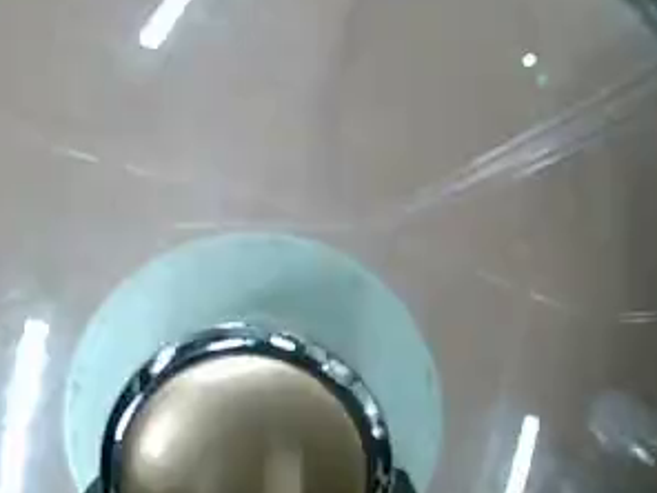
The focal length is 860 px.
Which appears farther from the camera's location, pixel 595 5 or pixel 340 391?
pixel 595 5

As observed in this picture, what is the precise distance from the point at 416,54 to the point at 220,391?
108mm

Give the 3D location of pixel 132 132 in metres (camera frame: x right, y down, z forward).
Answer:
(-0.048, -0.028, 0.208)

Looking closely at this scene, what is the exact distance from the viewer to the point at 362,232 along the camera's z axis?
0.216 meters

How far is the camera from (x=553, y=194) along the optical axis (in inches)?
8.19

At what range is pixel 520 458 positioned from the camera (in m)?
0.203

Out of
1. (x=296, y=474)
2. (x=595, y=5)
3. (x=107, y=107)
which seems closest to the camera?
(x=296, y=474)

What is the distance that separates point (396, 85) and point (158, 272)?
93mm

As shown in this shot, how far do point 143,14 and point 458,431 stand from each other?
122 mm

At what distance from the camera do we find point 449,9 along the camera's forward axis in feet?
0.651

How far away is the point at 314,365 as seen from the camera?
0.426 feet

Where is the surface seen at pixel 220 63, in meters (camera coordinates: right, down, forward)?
(-0.026, -0.044, 0.206)

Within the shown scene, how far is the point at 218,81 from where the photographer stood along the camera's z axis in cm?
20.8

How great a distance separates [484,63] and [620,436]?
9.0cm

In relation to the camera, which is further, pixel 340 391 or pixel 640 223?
pixel 640 223

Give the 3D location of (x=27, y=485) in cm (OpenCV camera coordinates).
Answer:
(-7.0, 5.5, 19.8)

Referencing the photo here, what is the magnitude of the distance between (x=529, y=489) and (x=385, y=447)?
0.266ft

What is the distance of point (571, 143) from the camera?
0.202 metres

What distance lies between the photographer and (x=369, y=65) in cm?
20.8

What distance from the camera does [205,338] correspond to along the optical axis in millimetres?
131

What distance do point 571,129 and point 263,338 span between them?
105mm

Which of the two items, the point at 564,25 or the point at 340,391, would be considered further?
the point at 564,25

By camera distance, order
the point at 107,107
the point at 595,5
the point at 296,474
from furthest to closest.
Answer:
the point at 107,107 > the point at 595,5 > the point at 296,474
